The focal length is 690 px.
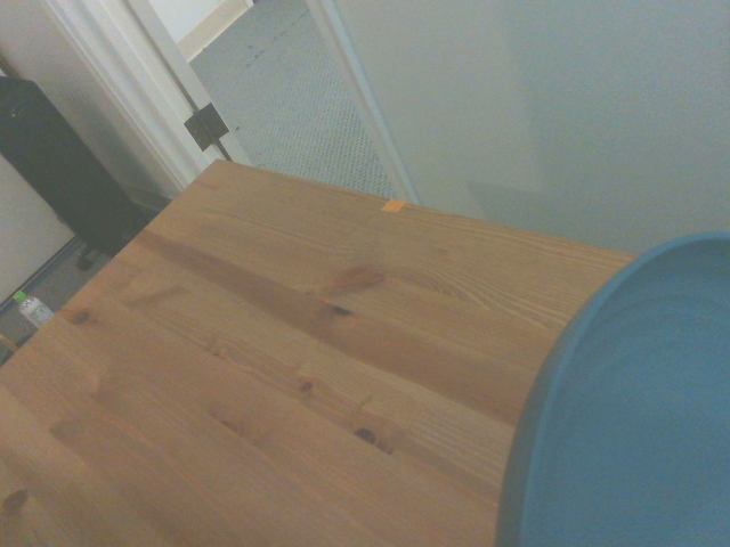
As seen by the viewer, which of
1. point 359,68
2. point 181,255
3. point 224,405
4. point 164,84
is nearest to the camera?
point 224,405

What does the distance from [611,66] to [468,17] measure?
18.8 cm

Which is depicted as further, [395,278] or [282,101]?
[282,101]

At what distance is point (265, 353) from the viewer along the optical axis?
2.006 feet

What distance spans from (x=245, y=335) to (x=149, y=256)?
0.219 meters

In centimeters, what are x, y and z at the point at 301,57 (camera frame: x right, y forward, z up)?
(-23.4, 269.4, 87.6)

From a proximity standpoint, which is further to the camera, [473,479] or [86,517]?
[86,517]

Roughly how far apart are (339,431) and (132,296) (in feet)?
1.108

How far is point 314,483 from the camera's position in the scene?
502mm

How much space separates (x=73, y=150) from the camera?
6.404 feet

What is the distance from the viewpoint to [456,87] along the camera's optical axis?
0.961 metres

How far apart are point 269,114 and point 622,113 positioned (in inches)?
72.23

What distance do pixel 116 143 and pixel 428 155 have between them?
130.8 cm

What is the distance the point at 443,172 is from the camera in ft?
3.734

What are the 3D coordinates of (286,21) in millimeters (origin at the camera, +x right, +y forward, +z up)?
(-323, 2994, 1129)

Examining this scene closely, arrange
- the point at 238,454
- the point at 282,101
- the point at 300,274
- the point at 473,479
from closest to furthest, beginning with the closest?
the point at 473,479 → the point at 238,454 → the point at 300,274 → the point at 282,101

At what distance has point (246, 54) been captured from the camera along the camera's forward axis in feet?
9.549

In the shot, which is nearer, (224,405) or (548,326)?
(548,326)

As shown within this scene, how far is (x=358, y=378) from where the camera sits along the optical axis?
0.551 m

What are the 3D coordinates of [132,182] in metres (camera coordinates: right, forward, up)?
(-0.759, 2.303, 0.331)

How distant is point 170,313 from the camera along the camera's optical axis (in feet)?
2.310

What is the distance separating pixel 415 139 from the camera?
44.01 inches

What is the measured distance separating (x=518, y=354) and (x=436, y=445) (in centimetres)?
9.0
